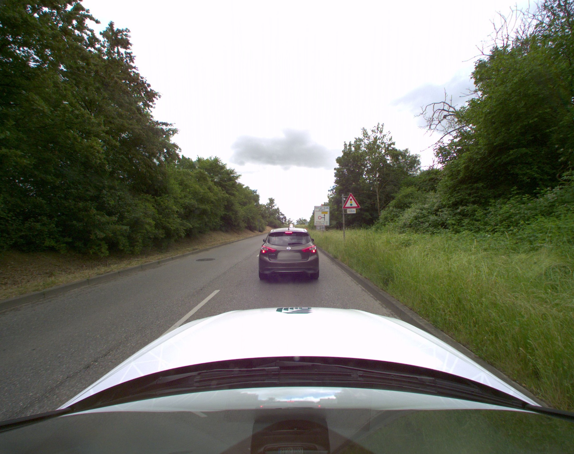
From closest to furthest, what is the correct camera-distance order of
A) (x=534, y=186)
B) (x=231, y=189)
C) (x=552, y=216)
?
(x=552, y=216) → (x=534, y=186) → (x=231, y=189)

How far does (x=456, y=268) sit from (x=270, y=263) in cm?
413

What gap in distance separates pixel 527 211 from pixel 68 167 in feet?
56.7

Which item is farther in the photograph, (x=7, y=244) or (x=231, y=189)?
(x=231, y=189)

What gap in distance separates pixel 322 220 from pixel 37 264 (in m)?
19.3

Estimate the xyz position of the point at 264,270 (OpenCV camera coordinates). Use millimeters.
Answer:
(-723, 1192, 5867)

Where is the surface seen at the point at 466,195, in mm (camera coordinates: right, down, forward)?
(10049, -1695, 12330)

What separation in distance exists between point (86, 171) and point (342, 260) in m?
10.9

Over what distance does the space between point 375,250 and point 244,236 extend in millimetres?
25089

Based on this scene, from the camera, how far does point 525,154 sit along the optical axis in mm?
10255

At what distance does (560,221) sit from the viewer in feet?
22.0

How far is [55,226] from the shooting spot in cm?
694

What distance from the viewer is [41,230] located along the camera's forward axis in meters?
6.65

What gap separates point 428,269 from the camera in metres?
4.05

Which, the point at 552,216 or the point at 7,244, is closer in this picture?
the point at 7,244

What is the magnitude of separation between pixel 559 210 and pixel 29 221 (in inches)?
700

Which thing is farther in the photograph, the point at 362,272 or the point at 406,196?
the point at 406,196

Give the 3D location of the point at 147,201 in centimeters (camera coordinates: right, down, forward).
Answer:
(-748, -126, 1121)

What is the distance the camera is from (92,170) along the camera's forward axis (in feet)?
28.0

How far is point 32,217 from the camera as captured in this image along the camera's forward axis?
22.9 feet

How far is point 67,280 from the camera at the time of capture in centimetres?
565

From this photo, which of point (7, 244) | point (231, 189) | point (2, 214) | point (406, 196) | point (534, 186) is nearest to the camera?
point (2, 214)

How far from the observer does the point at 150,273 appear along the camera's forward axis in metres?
7.11
